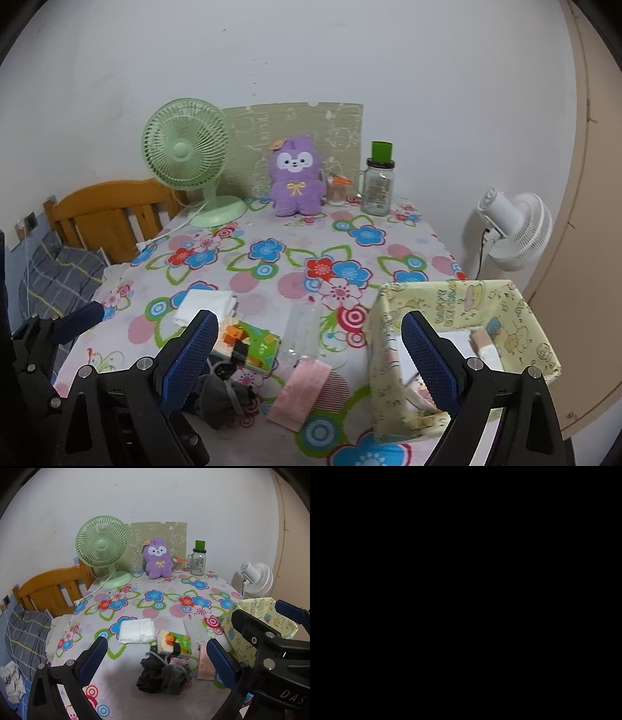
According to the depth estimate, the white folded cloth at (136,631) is 28.2 cm from the camera.
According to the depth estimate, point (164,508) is 49.6 cm from the camera.
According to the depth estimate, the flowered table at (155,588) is 50.1 cm from the camera.
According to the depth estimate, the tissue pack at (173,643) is 23.0 cm from the camera.
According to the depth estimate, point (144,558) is 57.6 cm from the camera.
